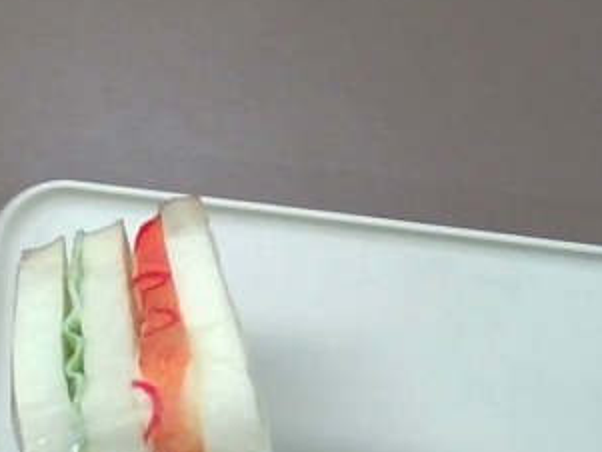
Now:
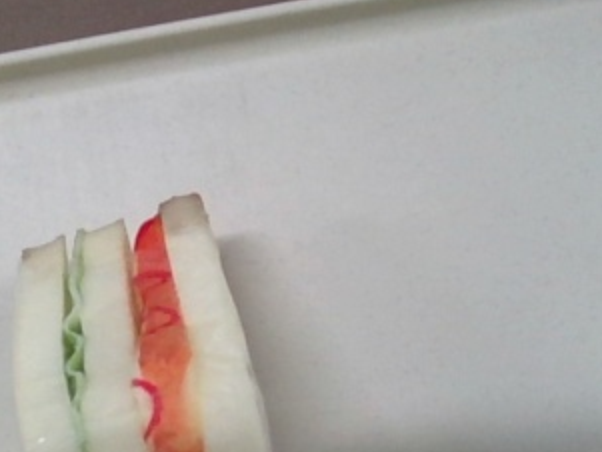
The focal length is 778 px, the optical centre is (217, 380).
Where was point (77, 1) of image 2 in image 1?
[431, 187]
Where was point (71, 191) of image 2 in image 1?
[387, 306]
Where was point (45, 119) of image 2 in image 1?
[386, 256]
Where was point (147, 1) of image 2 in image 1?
[475, 201]
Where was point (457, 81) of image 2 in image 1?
out of view
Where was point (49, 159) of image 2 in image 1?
[380, 282]
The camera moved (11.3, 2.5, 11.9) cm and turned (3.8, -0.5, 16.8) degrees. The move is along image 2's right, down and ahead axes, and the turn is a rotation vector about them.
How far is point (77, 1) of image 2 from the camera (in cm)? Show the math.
Same point in image 1: (431, 187)
Lens distortion: small
With the camera's turn undone = (431, 187) rotated by (-3.8, 0.5, -16.8) degrees = (378, 186)
Parallax in x = 378 - 77 = 301 px
Pixels from centre = 378 - 217 = 161 px
Depth = (focal length * move right - pixels from centre * move ahead) / parallax = (778 * 11.3 - 161 * 11.9) / 301 = (8791.4 - 1915.9) / 301 = 6875.5 / 301 = 22.8 cm
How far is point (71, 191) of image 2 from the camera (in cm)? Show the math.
Same point in image 1: (387, 306)
Lens distortion: small
With the camera's turn undone = (387, 306) rotated by (-3.8, 0.5, -16.8) degrees = (372, 310)
Parallax in x = 372 - 71 = 301 px
Pixels from centre = 372 - 217 = 155 px
Depth = (focal length * move right - pixels from centre * move ahead) / parallax = (778 * 11.3 - 155 * 11.9) / 301 = (8791.4 - 1844.5) / 301 = 6946.9 / 301 = 23.1 cm
